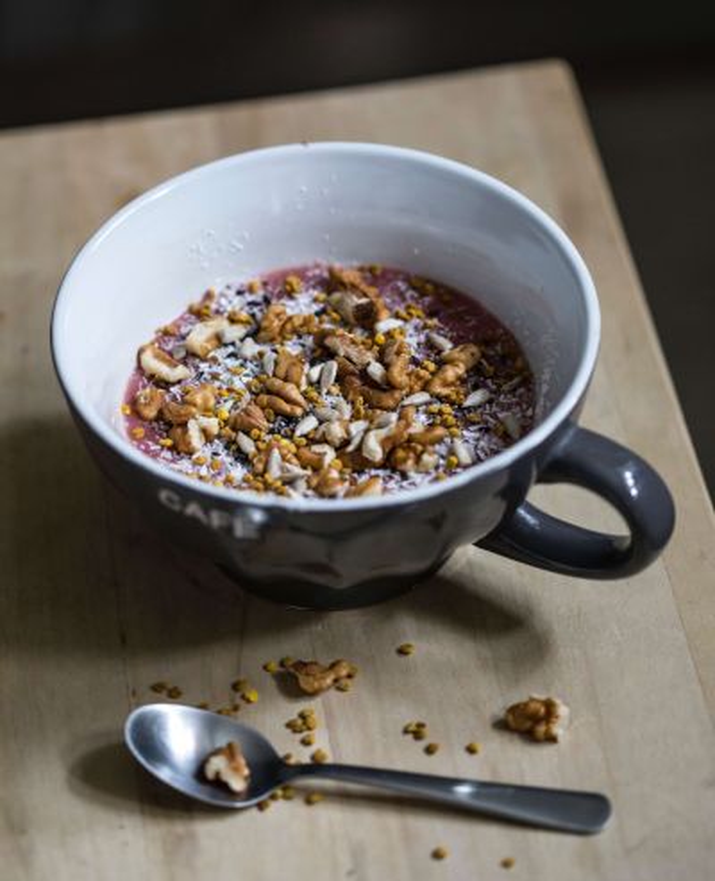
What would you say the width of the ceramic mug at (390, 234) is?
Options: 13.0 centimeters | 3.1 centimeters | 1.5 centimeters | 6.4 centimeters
13.0 centimeters
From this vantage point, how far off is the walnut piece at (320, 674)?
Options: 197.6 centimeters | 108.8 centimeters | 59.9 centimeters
59.9 centimeters
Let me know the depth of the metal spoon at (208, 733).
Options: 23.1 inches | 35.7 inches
23.1 inches
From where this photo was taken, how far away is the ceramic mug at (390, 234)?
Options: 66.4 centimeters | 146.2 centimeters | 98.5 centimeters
66.4 centimeters
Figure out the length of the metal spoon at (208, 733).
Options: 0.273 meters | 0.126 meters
0.126 meters
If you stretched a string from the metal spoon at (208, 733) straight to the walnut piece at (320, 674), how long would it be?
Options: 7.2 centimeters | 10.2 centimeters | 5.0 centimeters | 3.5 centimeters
3.5 centimeters
